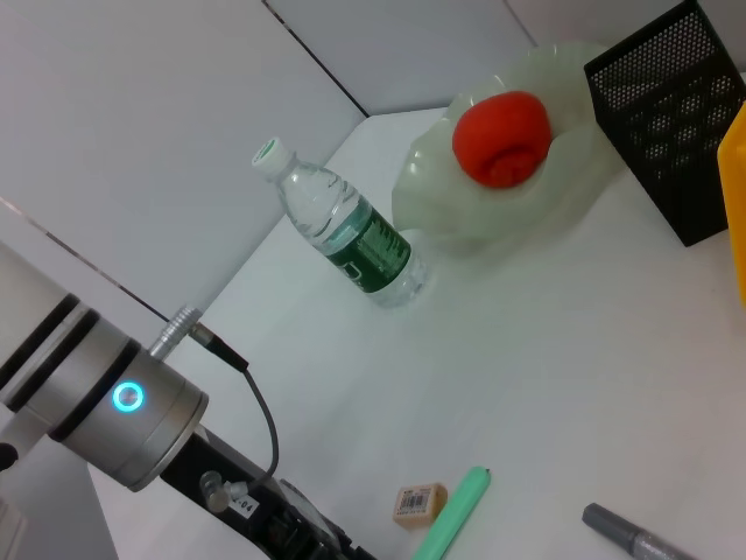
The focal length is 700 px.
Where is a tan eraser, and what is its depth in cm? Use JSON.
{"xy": [420, 503], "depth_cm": 43.7}
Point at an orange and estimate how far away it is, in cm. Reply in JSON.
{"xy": [501, 139], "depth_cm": 60.1}
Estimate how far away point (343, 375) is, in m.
0.623
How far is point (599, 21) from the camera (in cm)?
57.9
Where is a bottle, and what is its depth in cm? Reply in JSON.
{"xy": [351, 228], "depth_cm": 58.2}
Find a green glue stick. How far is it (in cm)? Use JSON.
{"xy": [454, 531], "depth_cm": 41.6}
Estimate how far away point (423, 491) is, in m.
0.443
